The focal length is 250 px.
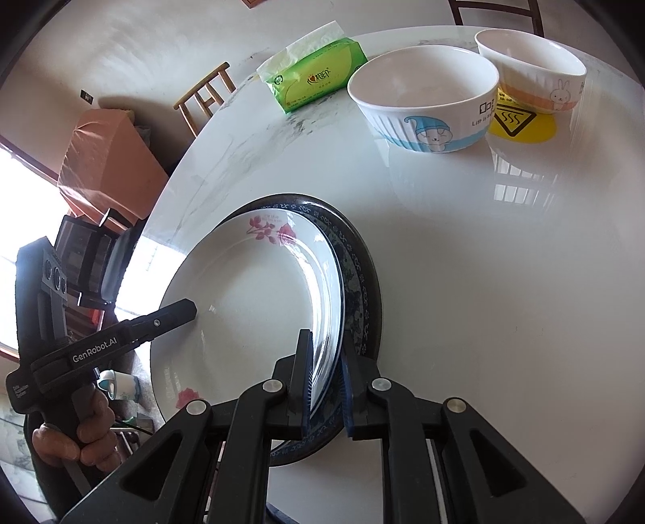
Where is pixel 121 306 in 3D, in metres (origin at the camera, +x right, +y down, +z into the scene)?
(-0.396, 0.065, 0.372)

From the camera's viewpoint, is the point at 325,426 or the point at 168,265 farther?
the point at 168,265

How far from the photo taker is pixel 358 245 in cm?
13.6

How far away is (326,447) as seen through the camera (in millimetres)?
130

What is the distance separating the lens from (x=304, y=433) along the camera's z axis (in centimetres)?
6.4

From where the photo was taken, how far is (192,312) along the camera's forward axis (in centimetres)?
18.3

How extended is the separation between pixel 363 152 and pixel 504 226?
13.4cm

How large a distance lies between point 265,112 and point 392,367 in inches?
15.54

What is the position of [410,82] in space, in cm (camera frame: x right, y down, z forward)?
(7.8, -16.8, 15.9)

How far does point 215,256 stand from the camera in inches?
7.45

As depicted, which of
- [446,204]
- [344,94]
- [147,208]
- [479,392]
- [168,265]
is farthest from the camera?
[147,208]

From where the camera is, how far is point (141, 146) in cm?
138.9

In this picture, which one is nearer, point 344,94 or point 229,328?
point 229,328

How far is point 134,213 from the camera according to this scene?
4.898 ft

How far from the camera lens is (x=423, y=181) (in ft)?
0.53

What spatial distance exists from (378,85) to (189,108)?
4.805 ft

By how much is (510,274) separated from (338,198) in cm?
13.9
